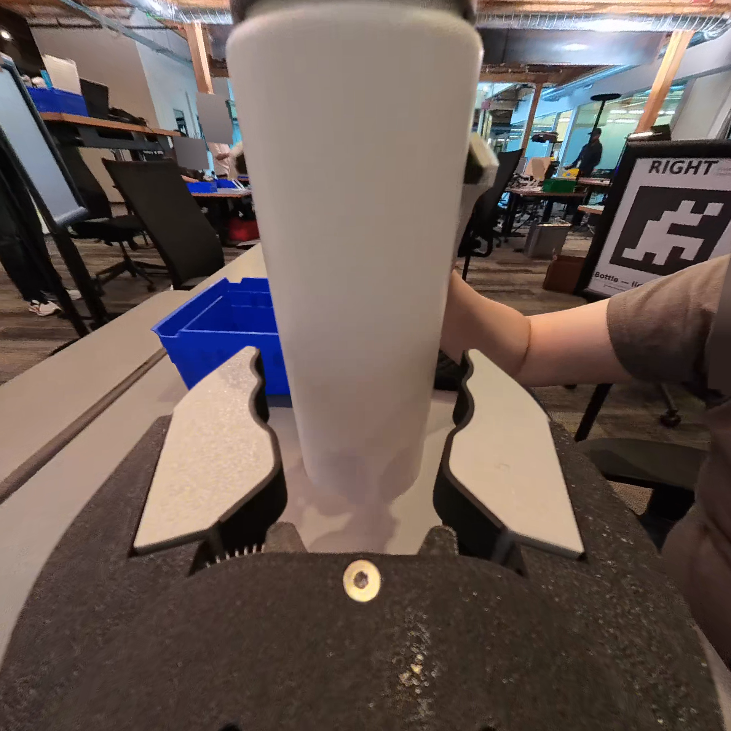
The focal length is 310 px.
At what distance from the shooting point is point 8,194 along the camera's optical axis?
132.2 cm

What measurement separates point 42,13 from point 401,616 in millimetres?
8958

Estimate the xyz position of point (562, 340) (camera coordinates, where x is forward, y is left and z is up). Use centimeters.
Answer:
(35.8, -23.0, 2.9)

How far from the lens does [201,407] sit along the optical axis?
0.09 meters

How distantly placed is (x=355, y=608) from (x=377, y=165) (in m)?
0.09

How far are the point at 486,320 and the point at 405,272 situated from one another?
0.929 feet

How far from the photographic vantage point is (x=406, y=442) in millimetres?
138

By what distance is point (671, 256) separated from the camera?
591mm

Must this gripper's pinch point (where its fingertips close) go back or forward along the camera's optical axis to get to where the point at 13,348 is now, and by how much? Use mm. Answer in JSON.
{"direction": "forward", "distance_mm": 1725}

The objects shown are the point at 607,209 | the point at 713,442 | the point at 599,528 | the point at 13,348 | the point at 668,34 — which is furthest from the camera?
the point at 668,34

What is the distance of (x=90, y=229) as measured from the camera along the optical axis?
2458 millimetres

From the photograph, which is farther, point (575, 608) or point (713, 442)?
point (713, 442)

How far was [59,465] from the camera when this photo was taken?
32.2 cm

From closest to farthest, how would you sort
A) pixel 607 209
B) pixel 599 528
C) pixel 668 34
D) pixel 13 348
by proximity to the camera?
1. pixel 599 528
2. pixel 607 209
3. pixel 13 348
4. pixel 668 34

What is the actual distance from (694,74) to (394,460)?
8.05 metres

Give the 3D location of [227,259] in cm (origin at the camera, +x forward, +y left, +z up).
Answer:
(352.4, 158.6, 121.4)

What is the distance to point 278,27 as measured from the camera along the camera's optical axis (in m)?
0.07

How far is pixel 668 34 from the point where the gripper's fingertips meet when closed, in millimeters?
7792

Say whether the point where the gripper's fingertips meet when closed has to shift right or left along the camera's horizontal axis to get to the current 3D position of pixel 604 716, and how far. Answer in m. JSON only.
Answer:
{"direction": "right", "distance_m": 0.030}

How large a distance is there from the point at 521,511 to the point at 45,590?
3.42 inches

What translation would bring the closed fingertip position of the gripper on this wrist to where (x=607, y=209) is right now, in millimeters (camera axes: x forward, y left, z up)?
(507, -514, 323)

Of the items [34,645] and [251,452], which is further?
[251,452]

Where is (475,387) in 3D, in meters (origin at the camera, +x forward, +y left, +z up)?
(0.101, -0.036, -0.007)

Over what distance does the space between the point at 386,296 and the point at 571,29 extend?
7.10 meters

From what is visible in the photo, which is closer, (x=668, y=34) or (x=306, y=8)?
(x=306, y=8)

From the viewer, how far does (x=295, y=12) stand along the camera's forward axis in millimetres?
64

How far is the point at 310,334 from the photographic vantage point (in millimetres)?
106
